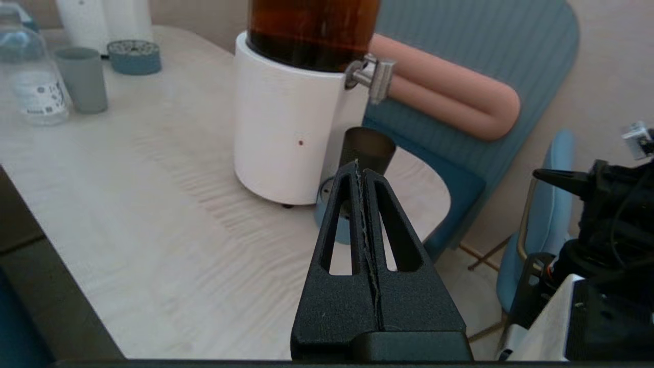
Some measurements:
the cup at pixel 78,59 actual length: 13 cm
